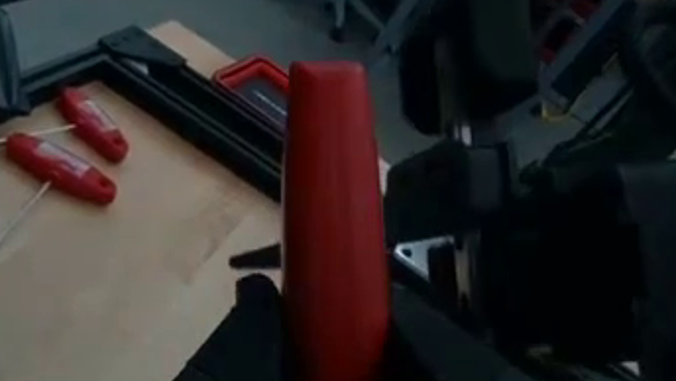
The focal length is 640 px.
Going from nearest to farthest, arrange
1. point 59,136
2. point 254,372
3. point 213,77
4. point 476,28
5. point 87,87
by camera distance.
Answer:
point 254,372, point 476,28, point 59,136, point 87,87, point 213,77

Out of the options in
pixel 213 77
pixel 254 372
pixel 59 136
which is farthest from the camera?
pixel 213 77

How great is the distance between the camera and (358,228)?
0.289ft

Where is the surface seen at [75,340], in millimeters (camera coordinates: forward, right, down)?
(321, -139, 80)

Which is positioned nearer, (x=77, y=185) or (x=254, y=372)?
(x=254, y=372)

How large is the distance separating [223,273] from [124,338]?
0.094m

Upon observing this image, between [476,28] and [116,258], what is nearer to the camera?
[476,28]

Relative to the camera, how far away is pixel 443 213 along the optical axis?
0.670 feet

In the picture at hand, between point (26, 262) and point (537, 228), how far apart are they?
0.897 ft

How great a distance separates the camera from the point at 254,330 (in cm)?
8.3

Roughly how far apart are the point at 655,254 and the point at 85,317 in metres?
0.281

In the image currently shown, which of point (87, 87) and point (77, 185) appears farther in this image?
point (87, 87)

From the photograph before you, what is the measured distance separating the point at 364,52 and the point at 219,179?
2.659m

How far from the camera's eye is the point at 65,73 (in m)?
0.462

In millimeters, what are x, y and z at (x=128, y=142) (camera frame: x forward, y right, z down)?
(471, -160, -37)

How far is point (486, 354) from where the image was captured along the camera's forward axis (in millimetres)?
79

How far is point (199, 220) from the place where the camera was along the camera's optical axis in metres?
0.447

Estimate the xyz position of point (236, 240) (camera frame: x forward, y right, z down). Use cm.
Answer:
(45.4, -7.4, 3.6)

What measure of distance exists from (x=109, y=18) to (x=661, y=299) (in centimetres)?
221.6

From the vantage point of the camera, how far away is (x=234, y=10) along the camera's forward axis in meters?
2.763

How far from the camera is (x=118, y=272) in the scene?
372 millimetres

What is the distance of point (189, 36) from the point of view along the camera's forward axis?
66.2 centimetres

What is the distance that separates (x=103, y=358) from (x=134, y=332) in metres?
0.027
